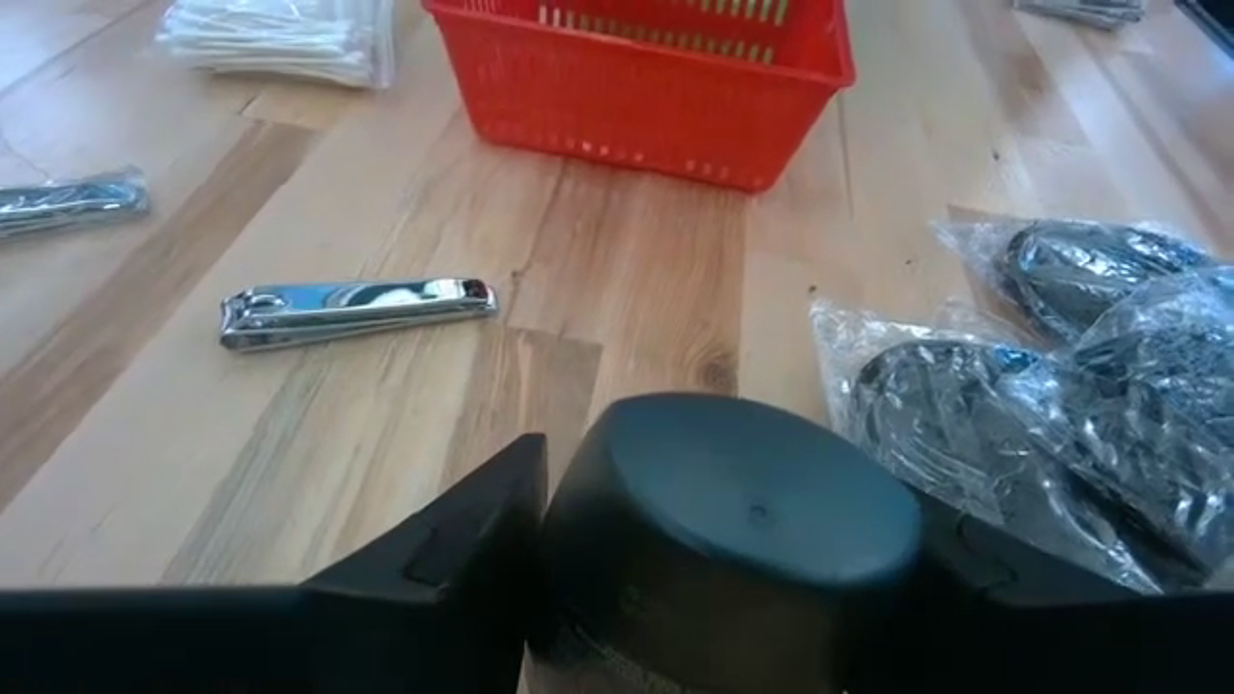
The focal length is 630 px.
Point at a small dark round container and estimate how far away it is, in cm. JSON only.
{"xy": [735, 529], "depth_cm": 6.6}
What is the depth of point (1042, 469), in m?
0.152
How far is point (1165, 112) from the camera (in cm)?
35.0
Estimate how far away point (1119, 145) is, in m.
0.320
